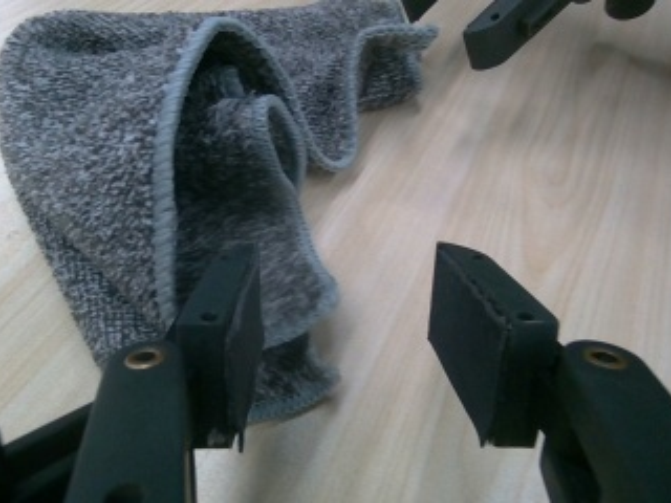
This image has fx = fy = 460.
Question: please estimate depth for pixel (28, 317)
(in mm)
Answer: 128

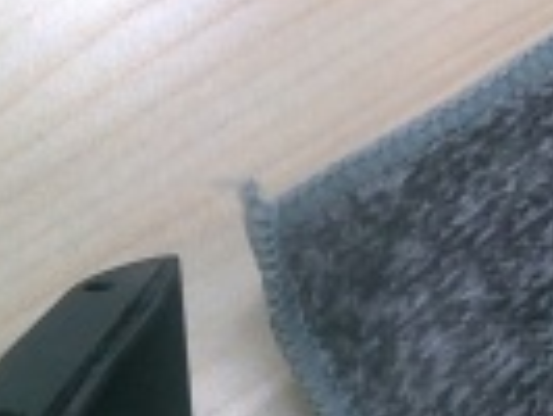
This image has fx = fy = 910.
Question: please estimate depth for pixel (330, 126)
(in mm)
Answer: 155

